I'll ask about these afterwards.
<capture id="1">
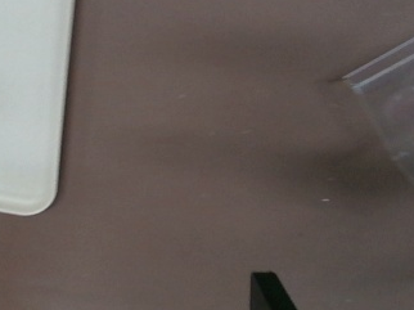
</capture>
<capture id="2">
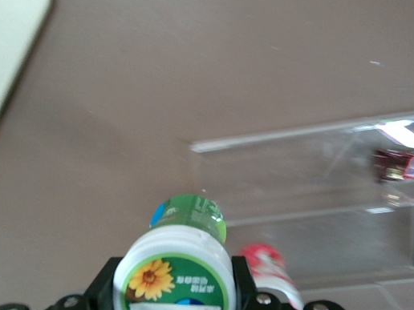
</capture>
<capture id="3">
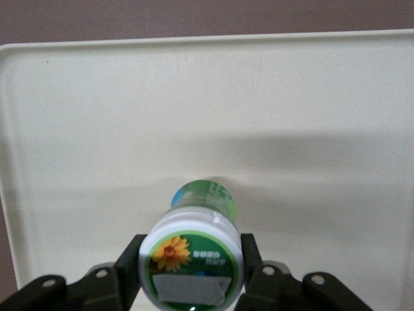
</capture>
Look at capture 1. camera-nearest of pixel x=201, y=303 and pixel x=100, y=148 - pixel x=100, y=148
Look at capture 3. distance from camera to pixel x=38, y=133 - 242 mm
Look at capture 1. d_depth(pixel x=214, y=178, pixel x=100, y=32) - 67 mm
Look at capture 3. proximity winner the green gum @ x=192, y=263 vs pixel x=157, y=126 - the green gum @ x=192, y=263
